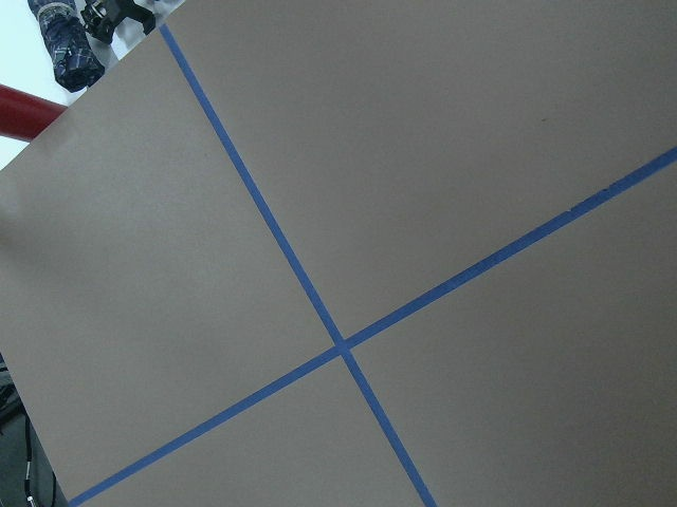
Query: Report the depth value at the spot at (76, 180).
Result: 581 millimeters.
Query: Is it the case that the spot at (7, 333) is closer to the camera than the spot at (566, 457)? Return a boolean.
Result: False
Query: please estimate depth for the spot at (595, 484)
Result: 407 millimeters.
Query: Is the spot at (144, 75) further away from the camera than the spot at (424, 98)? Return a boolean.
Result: True
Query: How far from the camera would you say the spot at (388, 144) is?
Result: 461 millimeters.
